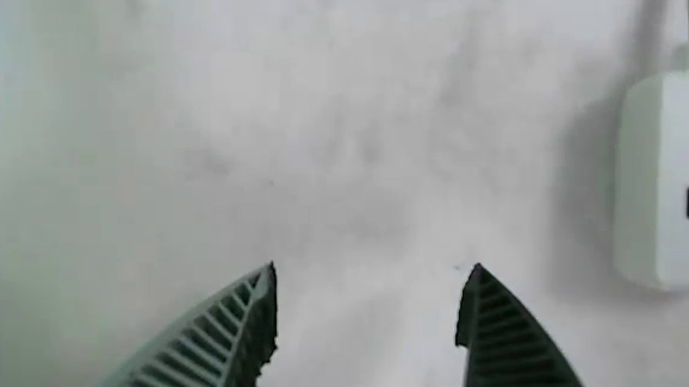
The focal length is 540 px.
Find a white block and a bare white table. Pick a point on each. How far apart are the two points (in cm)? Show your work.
White block: pixel (655, 180), depth ≈ 12.1 cm
Bare white table: pixel (284, 80), depth ≈ 13.5 cm
Offset in the image plane ≈ 8.6 cm
Depth offset = 13.5 − 12.1 = 1.4 cm
Distance = √(offset in the image plane² + depth offset²) = √(8.6² + 1.4²) = 8.7 cm
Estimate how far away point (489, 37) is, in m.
0.128
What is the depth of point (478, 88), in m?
0.129
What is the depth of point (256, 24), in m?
0.135
